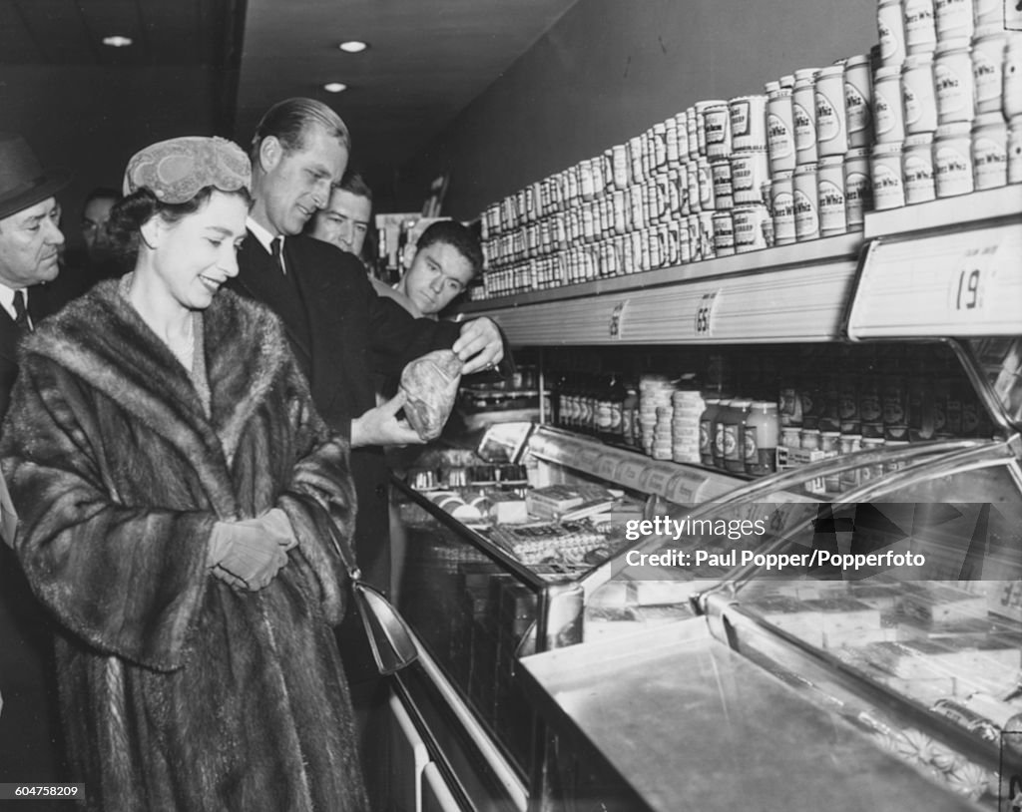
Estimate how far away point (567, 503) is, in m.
2.75
